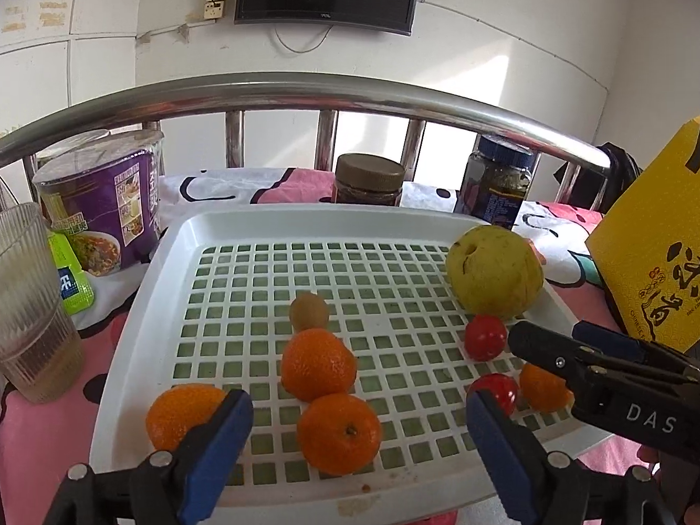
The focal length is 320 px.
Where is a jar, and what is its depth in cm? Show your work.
Pixel: (364, 180)
Opposite edges: (334, 176), (402, 184)
Apparent span = √((402 − 334)² + (184 − 176)²) = 68 px
Actual span ≈ 6.6 cm
Distance from the camera = focal length × actual span ÷ apparent span = 320 × 6.6 ÷ 68 = 31.1 cm
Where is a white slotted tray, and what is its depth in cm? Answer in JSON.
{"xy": [207, 317], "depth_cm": 19.7}
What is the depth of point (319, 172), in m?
0.416
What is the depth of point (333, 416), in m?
0.125
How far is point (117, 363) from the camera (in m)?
0.132
